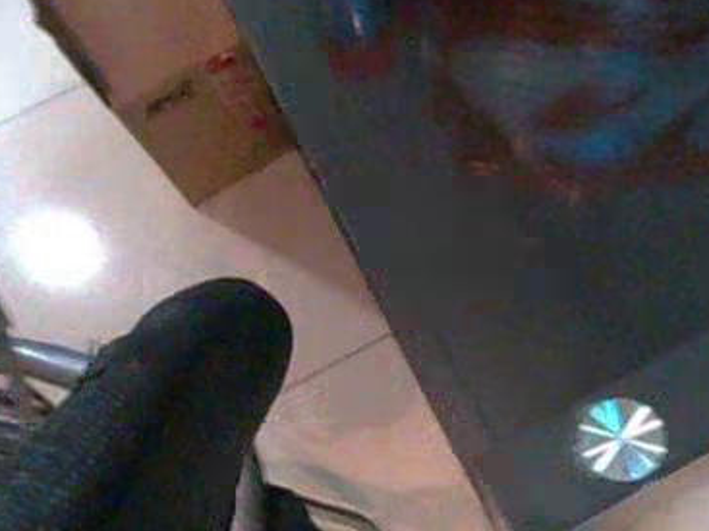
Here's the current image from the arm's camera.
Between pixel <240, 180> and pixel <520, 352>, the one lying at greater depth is pixel <240, 180>.
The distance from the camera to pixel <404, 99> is 34.6 cm.
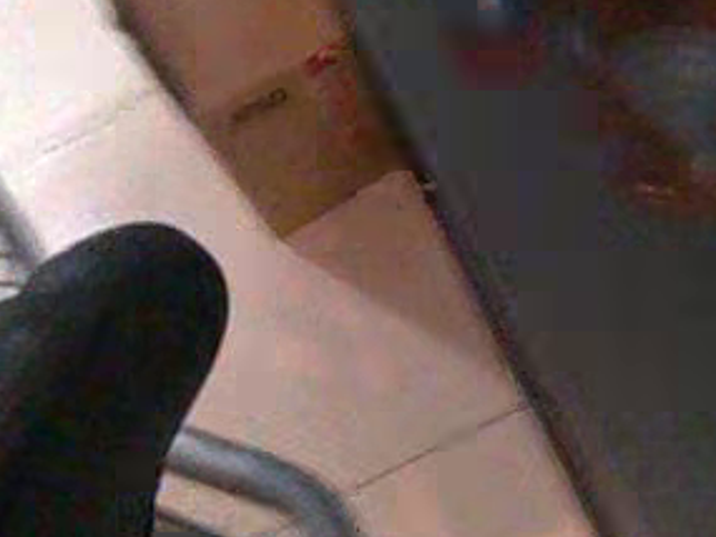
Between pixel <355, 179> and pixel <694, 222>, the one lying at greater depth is pixel <355, 179>.
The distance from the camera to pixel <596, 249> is 32.9 cm.
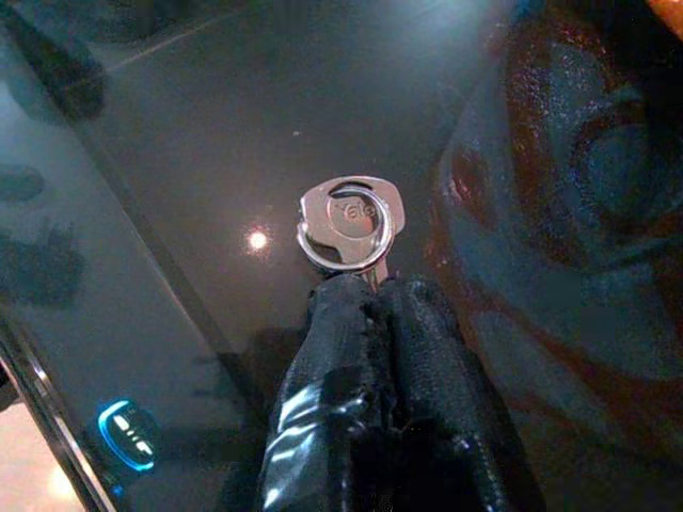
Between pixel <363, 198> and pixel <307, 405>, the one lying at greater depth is pixel <363, 198>.
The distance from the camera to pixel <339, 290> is 8.6 cm.
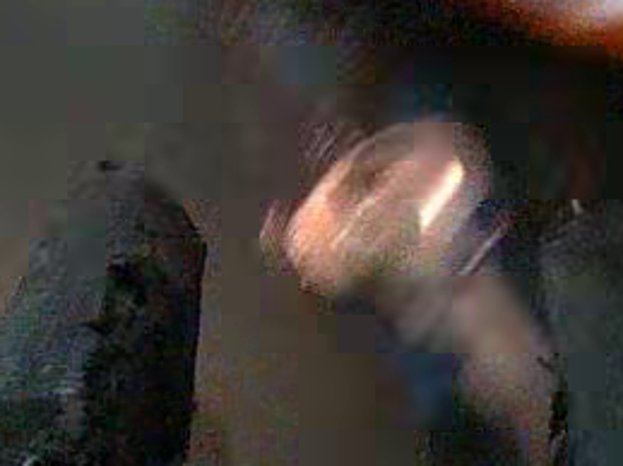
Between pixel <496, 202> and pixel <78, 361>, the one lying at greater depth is pixel <496, 202>.
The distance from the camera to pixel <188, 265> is 8.9 cm.
